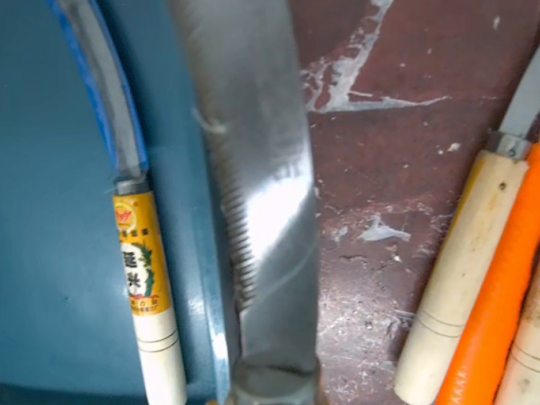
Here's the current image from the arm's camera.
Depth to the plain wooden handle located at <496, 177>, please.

Approx. 0.17 meters

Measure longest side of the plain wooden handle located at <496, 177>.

Approx. 0.13 meters

